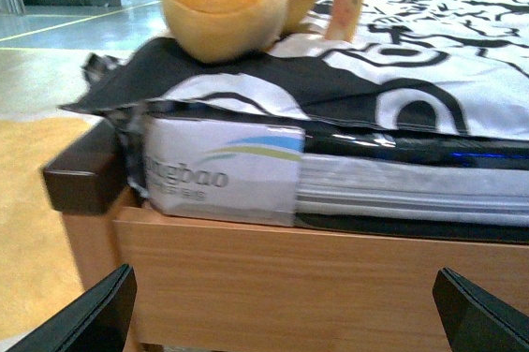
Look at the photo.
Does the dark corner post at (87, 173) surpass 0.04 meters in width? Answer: Yes.
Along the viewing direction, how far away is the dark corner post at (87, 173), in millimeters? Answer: 251 millimeters.
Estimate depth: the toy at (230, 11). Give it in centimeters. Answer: 25.9 centimeters.
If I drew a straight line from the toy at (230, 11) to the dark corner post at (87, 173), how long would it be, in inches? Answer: 5.9 inches.
